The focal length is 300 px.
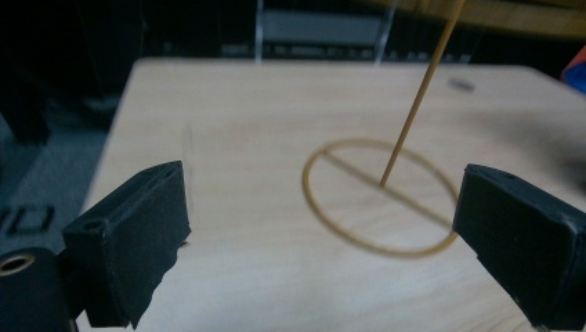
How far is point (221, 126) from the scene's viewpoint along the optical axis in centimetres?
35.8

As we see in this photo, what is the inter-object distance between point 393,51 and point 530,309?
2667 millimetres

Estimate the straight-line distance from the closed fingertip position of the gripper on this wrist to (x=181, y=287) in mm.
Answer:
146

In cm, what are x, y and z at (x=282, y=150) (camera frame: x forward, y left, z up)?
(33.6, 1.2, 1.8)

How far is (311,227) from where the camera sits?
25.8cm

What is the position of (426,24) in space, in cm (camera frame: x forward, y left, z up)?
(232.2, -103.8, 110.7)

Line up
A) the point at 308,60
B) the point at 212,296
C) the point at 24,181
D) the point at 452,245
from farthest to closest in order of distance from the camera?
the point at 308,60, the point at 24,181, the point at 452,245, the point at 212,296

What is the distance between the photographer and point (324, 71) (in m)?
0.52

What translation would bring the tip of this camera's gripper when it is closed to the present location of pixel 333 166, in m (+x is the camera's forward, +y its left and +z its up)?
(0.209, -0.034, 0.007)

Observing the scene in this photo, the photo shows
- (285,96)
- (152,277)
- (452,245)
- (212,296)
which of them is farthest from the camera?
(285,96)

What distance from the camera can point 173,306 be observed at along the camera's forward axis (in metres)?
0.19

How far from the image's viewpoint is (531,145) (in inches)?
16.00

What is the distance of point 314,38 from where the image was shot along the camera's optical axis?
1.75 meters

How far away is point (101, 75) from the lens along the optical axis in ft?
4.13

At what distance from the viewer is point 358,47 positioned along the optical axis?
2.06 metres

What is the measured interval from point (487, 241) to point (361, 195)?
0.694 feet

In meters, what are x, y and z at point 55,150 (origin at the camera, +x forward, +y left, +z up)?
(1.180, 0.940, 0.065)

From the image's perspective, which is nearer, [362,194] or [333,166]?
[362,194]

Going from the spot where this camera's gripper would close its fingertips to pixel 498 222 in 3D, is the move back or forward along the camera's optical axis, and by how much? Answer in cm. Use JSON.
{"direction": "back", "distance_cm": 3.5}

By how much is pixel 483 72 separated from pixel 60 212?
1246 millimetres

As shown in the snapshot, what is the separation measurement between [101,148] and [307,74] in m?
1.08

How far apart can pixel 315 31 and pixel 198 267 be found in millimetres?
1746

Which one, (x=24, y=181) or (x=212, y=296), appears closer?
(x=212, y=296)

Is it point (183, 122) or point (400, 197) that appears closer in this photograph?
point (400, 197)

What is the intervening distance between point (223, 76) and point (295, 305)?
0.36m

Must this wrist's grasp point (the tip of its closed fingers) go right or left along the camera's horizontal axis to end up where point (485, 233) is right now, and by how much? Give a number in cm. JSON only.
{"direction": "right", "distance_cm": 4.4}

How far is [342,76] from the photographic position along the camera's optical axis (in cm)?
51.3
